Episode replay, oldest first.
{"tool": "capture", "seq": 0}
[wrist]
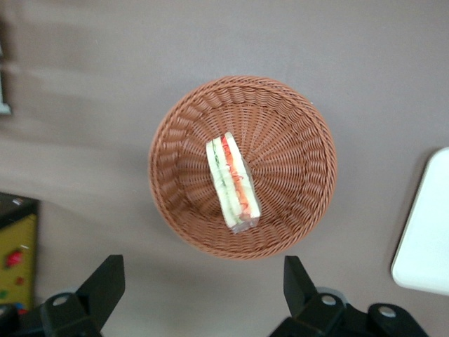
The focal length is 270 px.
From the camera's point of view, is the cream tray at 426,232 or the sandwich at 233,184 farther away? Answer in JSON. {"result": "cream tray"}
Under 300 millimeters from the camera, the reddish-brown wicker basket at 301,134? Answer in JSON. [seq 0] {"result": false}
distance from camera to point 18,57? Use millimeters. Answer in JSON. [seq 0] {"result_mm": 447}
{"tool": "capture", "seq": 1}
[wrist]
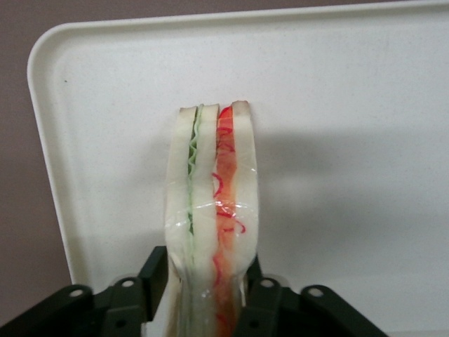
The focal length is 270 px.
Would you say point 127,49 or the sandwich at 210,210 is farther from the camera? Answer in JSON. {"result": "point 127,49"}
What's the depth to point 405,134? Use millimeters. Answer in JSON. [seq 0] {"result_mm": 464}
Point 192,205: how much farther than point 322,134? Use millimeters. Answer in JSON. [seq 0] {"result_mm": 78}
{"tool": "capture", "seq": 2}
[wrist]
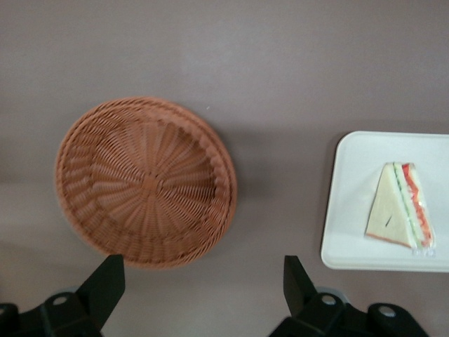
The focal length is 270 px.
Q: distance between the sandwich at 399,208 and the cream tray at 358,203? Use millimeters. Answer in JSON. {"result_mm": 79}
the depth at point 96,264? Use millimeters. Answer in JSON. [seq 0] {"result_mm": 521}
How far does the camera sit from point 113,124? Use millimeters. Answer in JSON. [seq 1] {"result_mm": 188}
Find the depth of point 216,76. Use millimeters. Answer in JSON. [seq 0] {"result_mm": 449}
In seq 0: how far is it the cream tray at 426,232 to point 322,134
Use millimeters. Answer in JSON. {"result_mm": 294}
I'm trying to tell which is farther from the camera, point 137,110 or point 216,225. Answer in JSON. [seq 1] {"result": "point 137,110"}
